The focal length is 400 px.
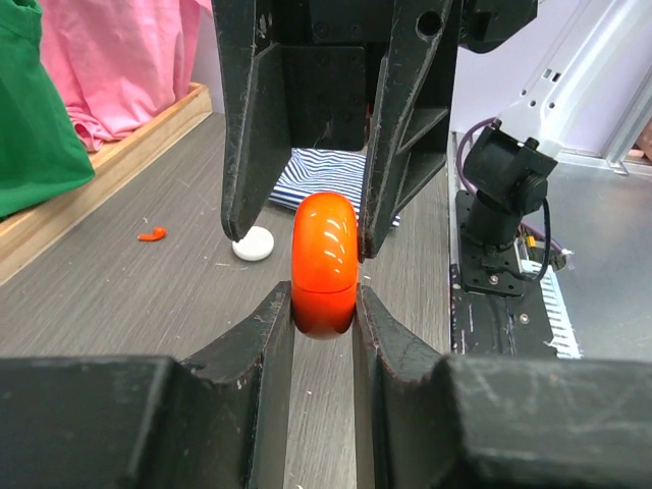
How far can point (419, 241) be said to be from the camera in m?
0.516

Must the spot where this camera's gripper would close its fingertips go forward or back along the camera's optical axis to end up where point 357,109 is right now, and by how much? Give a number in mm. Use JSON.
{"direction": "forward", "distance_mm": 35}

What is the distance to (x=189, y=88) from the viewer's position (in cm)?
71.8

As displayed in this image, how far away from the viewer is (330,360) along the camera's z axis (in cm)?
38.2

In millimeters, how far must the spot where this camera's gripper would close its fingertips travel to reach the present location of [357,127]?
85

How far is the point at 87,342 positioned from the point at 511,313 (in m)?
0.436

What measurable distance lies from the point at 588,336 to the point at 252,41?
0.443 m

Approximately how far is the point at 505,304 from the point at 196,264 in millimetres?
355

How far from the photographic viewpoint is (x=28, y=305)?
1.340 ft

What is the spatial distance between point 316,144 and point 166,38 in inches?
21.16

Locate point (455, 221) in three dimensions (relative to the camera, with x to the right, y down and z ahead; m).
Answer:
(0.177, -0.033, 0.545)

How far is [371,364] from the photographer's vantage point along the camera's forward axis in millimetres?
78

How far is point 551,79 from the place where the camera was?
15.18 inches

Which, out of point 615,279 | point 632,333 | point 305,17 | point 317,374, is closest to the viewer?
point 305,17

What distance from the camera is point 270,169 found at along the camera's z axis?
0.171m

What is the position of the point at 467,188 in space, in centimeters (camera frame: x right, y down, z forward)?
(21.0, -8.5, 59.3)

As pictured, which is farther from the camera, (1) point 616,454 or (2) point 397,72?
(2) point 397,72

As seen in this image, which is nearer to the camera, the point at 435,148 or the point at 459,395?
the point at 459,395

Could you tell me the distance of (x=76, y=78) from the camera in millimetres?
654

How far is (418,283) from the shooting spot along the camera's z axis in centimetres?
46.2

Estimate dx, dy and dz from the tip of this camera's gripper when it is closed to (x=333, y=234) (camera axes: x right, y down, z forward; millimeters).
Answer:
(4, -20, -35)

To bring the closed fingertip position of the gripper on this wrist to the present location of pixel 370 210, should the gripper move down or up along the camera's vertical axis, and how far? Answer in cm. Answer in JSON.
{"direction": "up", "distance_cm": 2.9}

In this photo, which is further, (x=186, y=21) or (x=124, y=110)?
(x=124, y=110)

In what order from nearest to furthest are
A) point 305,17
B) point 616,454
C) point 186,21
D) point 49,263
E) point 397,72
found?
point 616,454 < point 397,72 < point 305,17 < point 49,263 < point 186,21

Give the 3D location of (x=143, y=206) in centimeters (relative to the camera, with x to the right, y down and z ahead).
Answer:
(-24.8, -5.4, 53.8)

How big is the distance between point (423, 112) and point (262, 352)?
125 millimetres

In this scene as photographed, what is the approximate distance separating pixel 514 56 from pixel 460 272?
419mm
